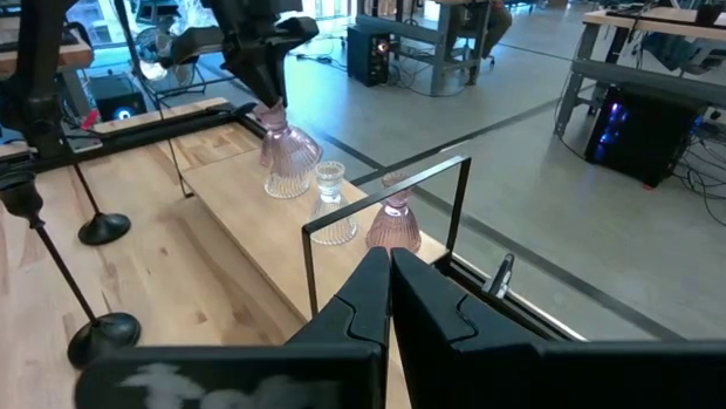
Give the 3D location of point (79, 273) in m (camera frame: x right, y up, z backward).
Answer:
(-0.372, -0.090, -0.489)

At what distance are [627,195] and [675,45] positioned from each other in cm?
119.6

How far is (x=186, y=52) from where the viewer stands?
39.2 cm

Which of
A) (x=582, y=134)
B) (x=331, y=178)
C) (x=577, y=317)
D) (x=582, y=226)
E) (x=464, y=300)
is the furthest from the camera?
(x=582, y=134)

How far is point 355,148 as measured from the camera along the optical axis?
9.316 ft

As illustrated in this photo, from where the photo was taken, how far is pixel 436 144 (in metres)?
2.892

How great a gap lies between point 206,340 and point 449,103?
3502mm

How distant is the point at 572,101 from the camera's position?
2.975 m

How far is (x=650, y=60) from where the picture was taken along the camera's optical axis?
3.035 m

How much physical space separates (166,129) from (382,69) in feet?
10.904

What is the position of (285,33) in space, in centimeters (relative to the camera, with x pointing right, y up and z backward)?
(-9.3, 20.5, -45.4)

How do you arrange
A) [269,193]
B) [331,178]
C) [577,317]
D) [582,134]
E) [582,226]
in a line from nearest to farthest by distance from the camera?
[331,178], [269,193], [577,317], [582,226], [582,134]

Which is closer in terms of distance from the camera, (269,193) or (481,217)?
(269,193)

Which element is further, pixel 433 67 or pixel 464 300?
pixel 433 67

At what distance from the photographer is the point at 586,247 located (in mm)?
1947

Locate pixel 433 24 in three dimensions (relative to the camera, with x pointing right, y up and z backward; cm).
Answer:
(68.0, 173.2, -365.4)

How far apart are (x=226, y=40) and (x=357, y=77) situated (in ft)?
12.341

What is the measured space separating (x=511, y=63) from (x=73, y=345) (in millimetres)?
5144

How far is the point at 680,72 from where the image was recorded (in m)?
2.624

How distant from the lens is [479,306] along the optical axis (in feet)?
0.233

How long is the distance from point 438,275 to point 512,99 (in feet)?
13.173

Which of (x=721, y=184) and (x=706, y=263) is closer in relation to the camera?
(x=706, y=263)

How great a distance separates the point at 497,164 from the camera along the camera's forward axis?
2.651 m
